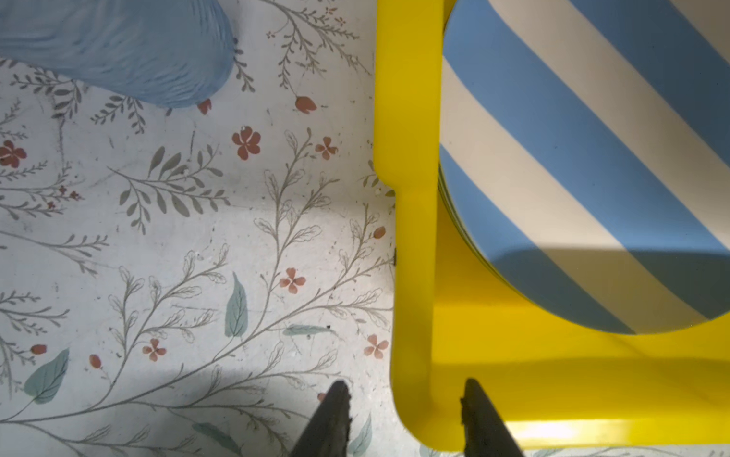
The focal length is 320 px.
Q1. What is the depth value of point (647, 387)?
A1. 13.0 centimetres

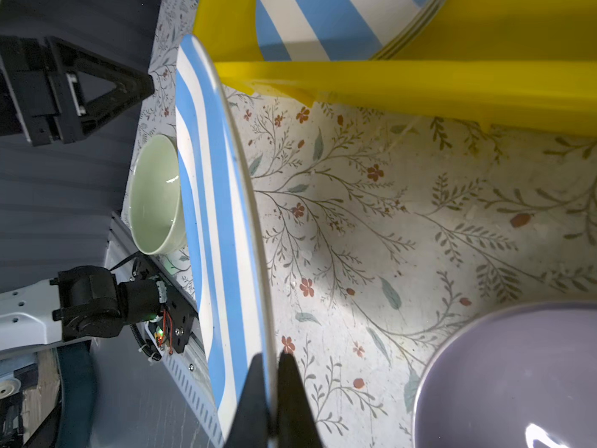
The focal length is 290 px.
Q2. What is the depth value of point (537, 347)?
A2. 18.6 centimetres

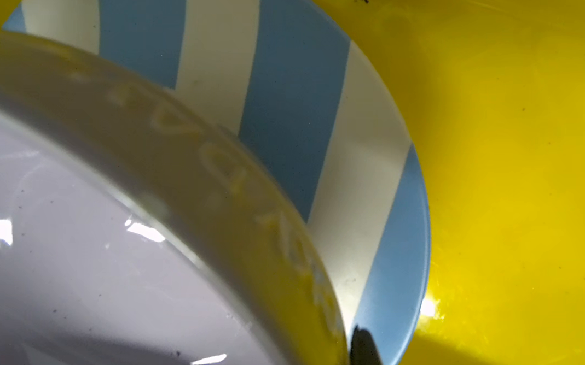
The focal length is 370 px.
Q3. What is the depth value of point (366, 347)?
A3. 8.7 centimetres

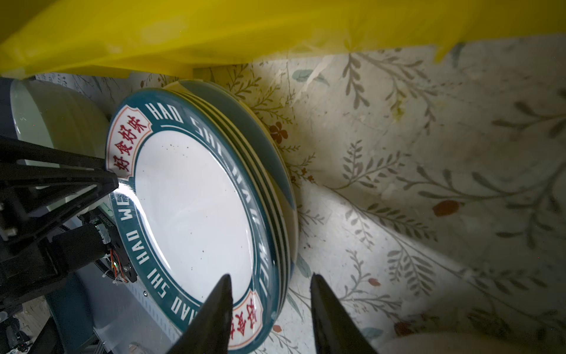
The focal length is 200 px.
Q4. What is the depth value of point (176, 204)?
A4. 17.5 centimetres

